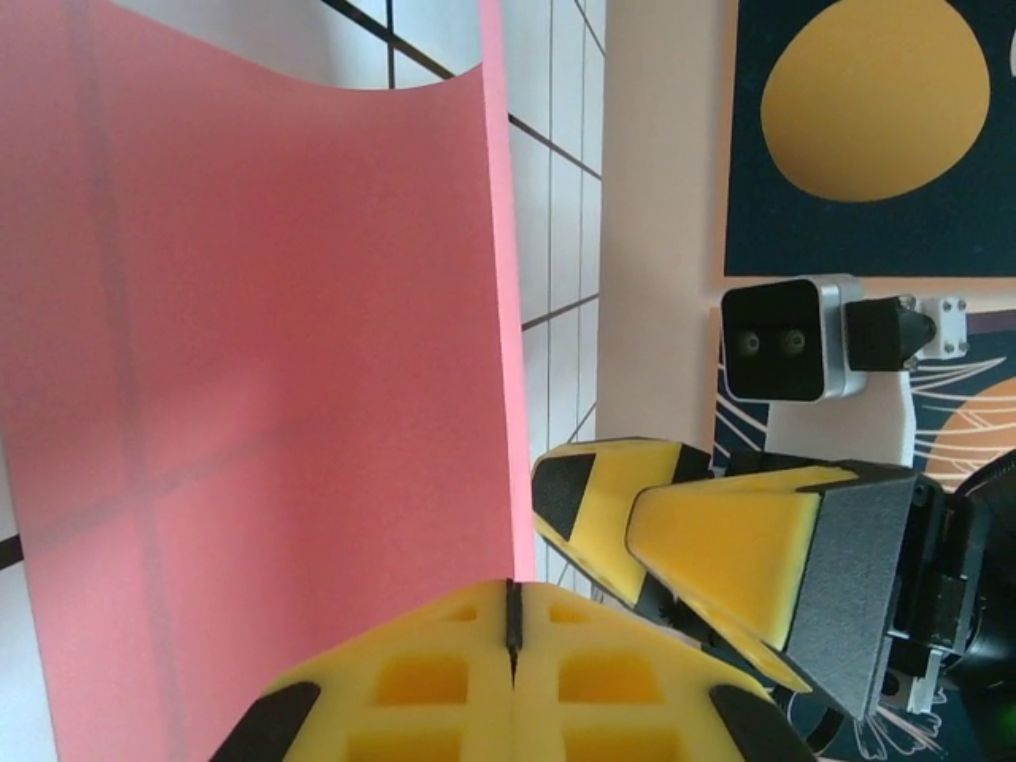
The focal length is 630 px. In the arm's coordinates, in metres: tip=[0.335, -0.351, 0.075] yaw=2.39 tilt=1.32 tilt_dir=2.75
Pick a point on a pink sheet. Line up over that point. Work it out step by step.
Pink sheet: pixel (262, 413)
Going straight down, the gripper lands at: (161, 565)
Error right in the picture ≈ 0.028 m
Error up in the picture ≈ 0.023 m
Picture right, in the arm's axes = (cos(yaw), sin(yaw)) = (cos(2.39), sin(2.39)) = (-0.731, 0.683)
Picture up, in the arm's axes = (-sin(yaw), cos(yaw)) = (-0.683, -0.731)
Move = error right · picture right + error up · picture up = 0.028 · (-0.731, 0.683) + 0.023 · (-0.683, -0.731) = (-0.036, 0.002) m
Goal = tip + move = (0.335, -0.351) + (-0.036, 0.002) = (0.299, -0.349) m
Distance to move = √((-0.036)² + 0.002²) = 0.036 m
Already lined up (within 0.02 m)? 0.036 ≥ 0.02, so no
